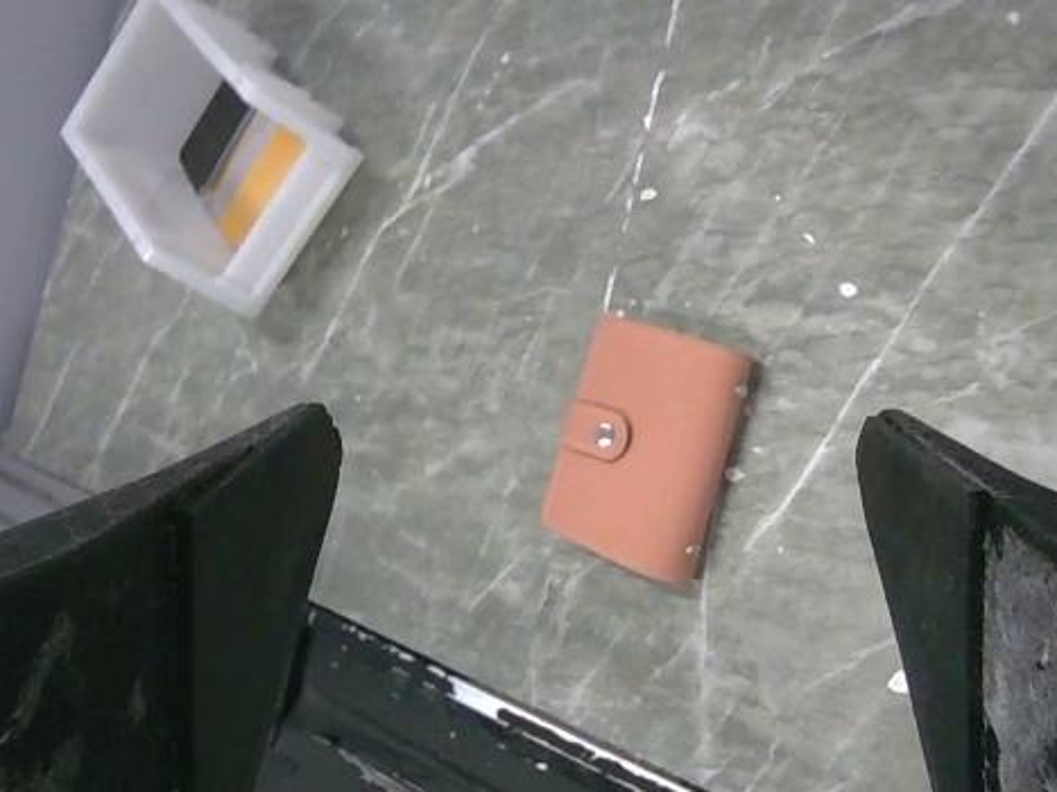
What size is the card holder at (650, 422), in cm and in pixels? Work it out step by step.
Actual size ≈ 10.3 cm
Edge pixels: (613, 560), (676, 333)
Size in pixels = √((676 - 613)² + (560 - 333)²) = 236 px
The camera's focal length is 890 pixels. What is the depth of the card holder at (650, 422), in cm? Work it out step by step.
Depth = focal length · actual size / size in pixels = 890 · 10.3 / 236 = 38.8 cm
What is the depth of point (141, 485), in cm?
10.7
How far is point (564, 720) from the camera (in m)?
0.41
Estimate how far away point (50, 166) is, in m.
0.70
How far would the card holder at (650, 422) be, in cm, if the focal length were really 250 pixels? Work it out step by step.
Depth = focal length · actual size / size in pixels = 250 · 10.3 / 236 = 10.9 cm
